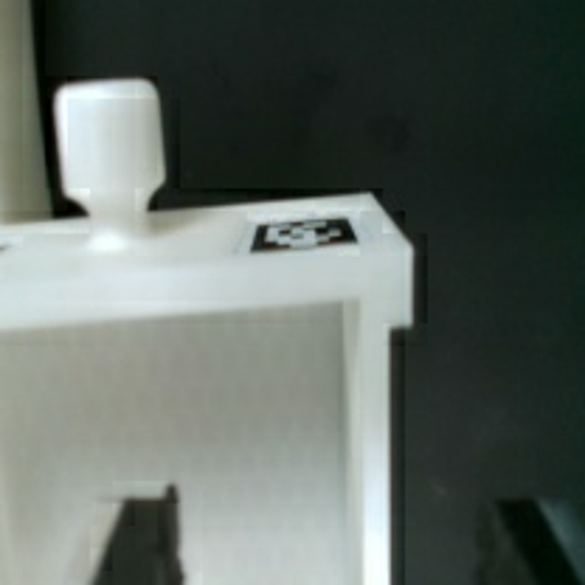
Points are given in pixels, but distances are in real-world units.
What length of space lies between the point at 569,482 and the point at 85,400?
0.179 meters

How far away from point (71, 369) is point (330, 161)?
91 millimetres

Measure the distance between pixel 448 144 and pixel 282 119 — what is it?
0.059 metres

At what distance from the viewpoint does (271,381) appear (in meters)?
0.121

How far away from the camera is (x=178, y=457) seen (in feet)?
0.409

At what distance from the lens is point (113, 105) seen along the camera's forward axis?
0.082m

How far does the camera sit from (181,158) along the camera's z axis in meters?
0.161

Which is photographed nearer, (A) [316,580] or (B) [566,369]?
(A) [316,580]

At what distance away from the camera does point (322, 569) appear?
12.9 centimetres

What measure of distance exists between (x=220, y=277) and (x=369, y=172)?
98 millimetres

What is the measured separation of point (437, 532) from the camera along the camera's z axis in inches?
7.20

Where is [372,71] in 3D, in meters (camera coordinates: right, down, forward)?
(0.028, -0.043, 0.155)

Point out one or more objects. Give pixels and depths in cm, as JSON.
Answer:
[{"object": "tray box", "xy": [175, 409], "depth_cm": 12.2}]

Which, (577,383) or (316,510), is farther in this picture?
(577,383)

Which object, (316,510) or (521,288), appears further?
(521,288)

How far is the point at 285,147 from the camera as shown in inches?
6.27

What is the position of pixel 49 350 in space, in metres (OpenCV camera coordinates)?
(-0.065, 0.009, 0.120)

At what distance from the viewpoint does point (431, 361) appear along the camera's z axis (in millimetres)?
171
